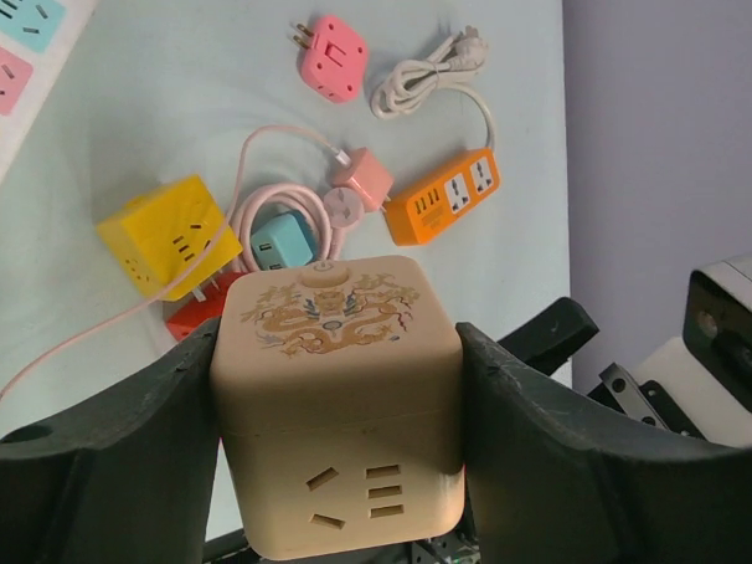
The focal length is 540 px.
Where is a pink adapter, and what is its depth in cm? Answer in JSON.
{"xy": [338, 51], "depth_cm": 46.8}
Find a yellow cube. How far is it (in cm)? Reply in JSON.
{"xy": [159, 234], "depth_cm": 31.8}
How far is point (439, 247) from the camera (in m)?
0.580
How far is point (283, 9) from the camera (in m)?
0.448
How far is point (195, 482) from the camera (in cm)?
11.0
